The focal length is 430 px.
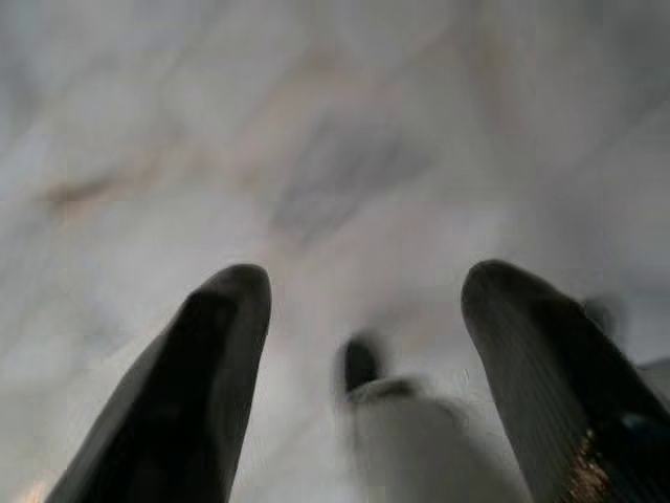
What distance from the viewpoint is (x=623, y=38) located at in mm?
808

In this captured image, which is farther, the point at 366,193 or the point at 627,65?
the point at 627,65

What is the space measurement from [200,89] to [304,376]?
0.51 meters

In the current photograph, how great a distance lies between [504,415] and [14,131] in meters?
0.96

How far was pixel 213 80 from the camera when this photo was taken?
0.73 meters

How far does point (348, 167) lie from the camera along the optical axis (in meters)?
0.65

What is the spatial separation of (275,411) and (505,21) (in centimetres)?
80.0

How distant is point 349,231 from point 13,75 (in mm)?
700

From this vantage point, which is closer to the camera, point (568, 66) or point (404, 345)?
point (404, 345)

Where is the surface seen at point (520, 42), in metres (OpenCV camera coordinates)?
(0.340, -0.397, 0.793)

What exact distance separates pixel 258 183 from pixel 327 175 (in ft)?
0.35

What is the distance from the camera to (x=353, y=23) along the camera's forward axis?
29.21 inches

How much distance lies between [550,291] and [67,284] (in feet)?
2.48

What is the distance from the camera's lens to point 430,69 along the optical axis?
2.427ft

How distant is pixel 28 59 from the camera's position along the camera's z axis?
0.78m

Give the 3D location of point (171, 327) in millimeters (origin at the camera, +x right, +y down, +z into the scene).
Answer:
(-33, 14, 84)

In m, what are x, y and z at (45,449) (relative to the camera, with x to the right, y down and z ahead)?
(-0.468, 0.309, 0.679)

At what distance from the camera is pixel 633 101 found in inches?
31.63

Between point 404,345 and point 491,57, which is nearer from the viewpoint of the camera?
point 404,345

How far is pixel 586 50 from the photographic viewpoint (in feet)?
2.64

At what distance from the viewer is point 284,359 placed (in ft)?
2.13
